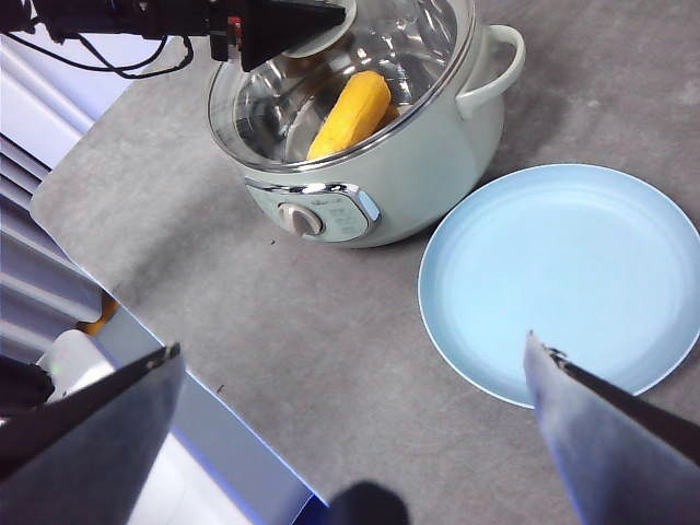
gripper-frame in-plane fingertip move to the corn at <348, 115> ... left: 0.9 cm, up: 3.4 cm
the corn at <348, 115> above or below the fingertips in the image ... above
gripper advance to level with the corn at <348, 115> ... 34.8 cm
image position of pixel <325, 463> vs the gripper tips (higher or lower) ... lower
